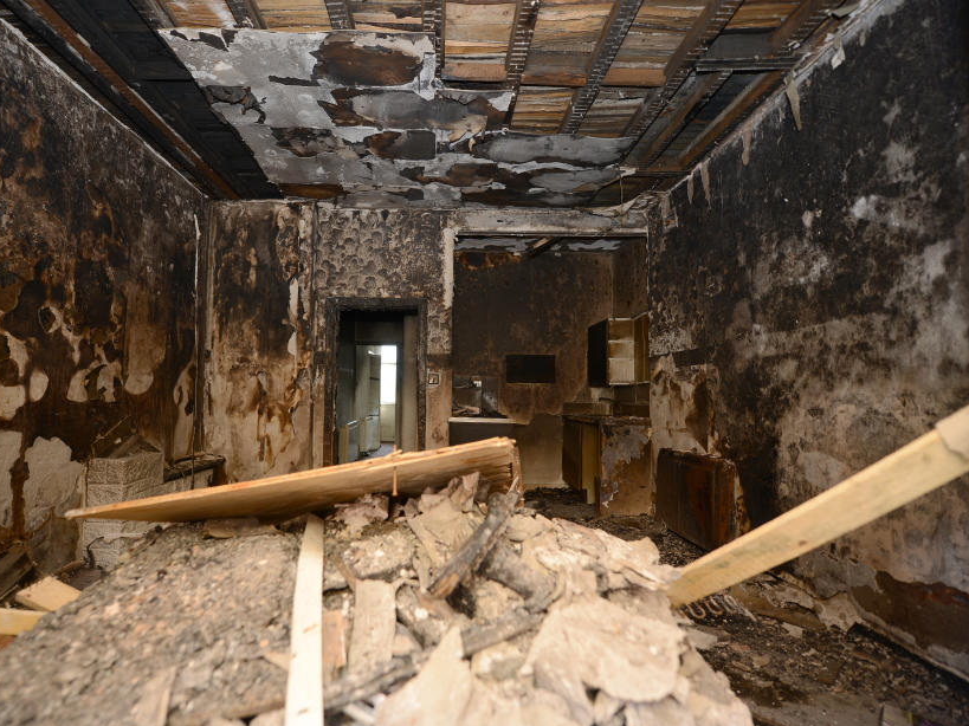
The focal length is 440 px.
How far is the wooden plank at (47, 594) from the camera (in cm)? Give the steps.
Edges: (14, 599), (80, 592)
Physical size ~ 22.1 cm
Size in the image = sqrt((80 - 14)**2 + (599 - 592)**2) = 66 px
Distance from the camera = focal length * physical size / size in the image = 440 * 22.1 / 66 = 147.3 cm
